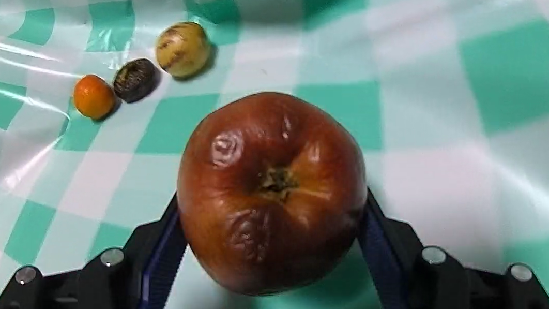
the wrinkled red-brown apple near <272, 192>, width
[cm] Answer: The wrinkled red-brown apple near <272, 192>: about 6.1 centimeters.
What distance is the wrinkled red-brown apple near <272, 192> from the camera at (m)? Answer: It's roughly 0.091 meters from the lens.
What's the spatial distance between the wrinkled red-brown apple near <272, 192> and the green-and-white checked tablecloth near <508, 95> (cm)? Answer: Roughly 12.7 centimeters.
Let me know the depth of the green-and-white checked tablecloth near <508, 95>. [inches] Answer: 5.0 inches, roughly.
